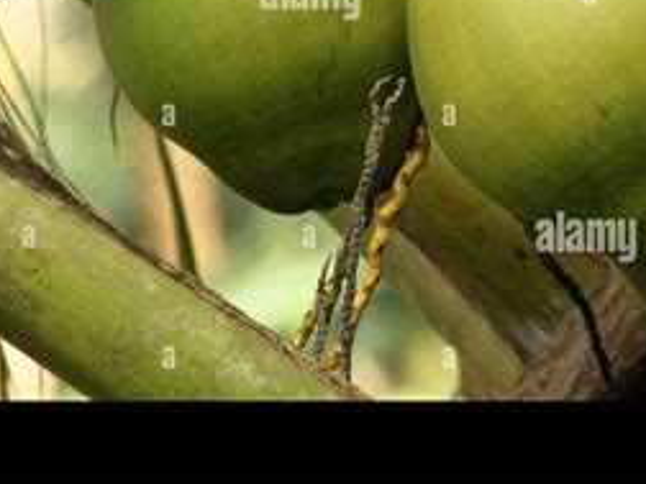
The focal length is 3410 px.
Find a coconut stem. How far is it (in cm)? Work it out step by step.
Pixel: (380, 249)
Edge pixels: (337, 367), (424, 124)
Apparent span = sqrt((424 - 337)^2 + (367 - 124)^2) = 258 px
Actual span: about 12.9 cm
Distance from the camera = focal length * actual span / apparent span = 3410 * 12.9 / 258 = 170.5 cm
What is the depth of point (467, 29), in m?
1.60
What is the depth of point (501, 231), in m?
1.89
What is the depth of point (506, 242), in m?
1.90
